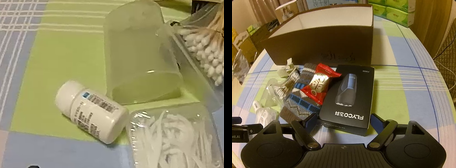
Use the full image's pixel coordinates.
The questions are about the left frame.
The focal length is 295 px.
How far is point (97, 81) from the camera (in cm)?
22.9
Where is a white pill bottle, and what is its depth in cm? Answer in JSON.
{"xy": [92, 110], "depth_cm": 18.8}
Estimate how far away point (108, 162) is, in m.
0.20
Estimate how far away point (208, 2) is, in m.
0.24
